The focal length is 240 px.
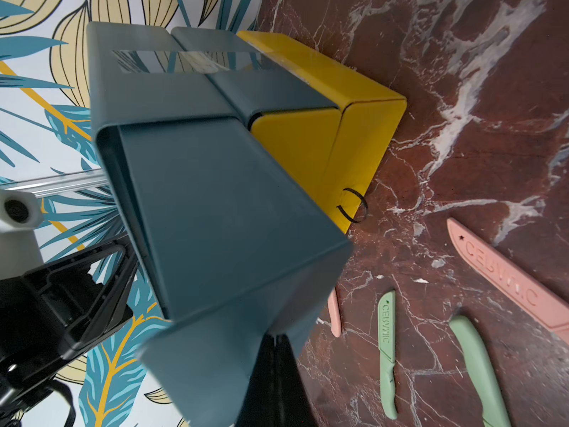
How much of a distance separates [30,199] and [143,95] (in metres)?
0.175

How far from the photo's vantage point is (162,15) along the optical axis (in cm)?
35.4

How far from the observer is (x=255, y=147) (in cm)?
11.8

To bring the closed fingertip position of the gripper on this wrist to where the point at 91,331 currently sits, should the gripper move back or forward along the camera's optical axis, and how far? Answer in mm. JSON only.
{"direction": "forward", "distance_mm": 70}

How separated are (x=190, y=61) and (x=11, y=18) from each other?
0.342 metres

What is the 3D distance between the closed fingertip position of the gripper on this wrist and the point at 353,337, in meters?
0.309

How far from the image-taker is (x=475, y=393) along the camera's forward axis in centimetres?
22.2

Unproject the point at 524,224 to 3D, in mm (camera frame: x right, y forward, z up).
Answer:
(156, 165, -7)

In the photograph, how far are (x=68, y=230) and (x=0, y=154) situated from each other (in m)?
0.198

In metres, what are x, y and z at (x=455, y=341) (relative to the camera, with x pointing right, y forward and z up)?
(0.153, 0.226, -0.107)

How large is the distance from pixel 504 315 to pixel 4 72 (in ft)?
2.212

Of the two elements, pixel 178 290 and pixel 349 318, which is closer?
pixel 178 290

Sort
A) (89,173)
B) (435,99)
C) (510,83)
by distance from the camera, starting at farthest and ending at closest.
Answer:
(89,173) → (435,99) → (510,83)

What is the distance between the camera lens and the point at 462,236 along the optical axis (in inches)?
7.72

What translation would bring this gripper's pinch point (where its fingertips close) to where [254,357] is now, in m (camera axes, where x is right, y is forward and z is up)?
(-0.008, -0.002, -0.003)

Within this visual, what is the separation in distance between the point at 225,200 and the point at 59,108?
1.819 feet

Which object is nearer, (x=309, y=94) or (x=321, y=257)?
(x=321, y=257)

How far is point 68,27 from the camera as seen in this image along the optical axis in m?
0.326

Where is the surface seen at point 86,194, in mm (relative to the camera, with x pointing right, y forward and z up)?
(-536, 620, 47)

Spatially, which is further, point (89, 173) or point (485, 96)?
point (89, 173)

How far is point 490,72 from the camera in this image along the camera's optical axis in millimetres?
159

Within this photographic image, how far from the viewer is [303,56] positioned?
0.241 metres

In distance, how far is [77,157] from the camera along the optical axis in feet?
1.806

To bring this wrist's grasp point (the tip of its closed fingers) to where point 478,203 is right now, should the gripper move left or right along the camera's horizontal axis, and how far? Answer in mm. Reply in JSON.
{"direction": "right", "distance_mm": 147}

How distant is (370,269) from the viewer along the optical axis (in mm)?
296

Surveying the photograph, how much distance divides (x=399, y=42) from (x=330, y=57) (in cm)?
8.4

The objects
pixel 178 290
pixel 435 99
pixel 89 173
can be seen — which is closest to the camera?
pixel 178 290
